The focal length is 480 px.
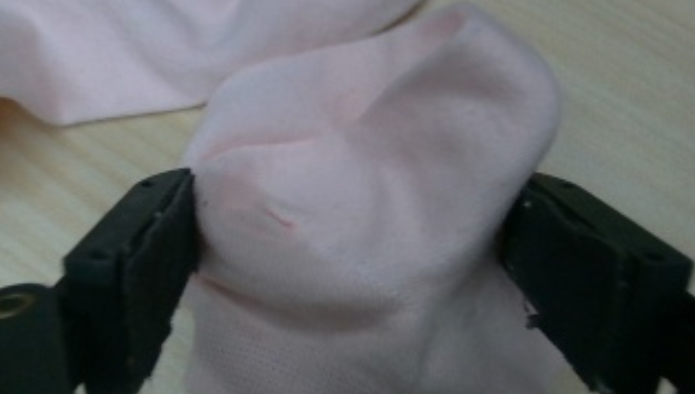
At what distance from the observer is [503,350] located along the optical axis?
0.311 ft

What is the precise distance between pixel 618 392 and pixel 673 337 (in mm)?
10

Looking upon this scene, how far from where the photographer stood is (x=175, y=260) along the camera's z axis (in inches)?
3.17

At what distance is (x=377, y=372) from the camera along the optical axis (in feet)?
0.289

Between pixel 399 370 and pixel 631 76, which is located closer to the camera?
pixel 399 370

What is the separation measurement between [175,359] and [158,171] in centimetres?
4.7

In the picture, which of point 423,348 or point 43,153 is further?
point 43,153

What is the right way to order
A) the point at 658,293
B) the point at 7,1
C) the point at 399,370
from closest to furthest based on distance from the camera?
the point at 658,293 < the point at 399,370 < the point at 7,1

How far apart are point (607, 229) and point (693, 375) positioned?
0.021 meters

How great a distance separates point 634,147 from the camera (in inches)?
4.84

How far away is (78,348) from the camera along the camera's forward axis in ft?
0.203

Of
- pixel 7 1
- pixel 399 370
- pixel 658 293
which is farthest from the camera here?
pixel 7 1

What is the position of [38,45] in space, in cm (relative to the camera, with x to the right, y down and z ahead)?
(-8.3, -4.1, 12.0)

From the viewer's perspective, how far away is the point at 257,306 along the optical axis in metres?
0.092

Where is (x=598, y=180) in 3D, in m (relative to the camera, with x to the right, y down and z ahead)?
(0.061, -0.004, 0.122)

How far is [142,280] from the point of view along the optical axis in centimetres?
6.7

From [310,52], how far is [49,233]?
0.081 metres

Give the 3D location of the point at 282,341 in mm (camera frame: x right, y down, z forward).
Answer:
(-12, 27, 91)

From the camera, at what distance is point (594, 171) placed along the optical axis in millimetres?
122

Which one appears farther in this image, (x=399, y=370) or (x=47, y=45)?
(x=47, y=45)

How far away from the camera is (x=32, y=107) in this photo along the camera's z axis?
0.376ft

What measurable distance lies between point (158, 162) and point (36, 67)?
0.042 m

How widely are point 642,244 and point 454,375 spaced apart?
0.128ft
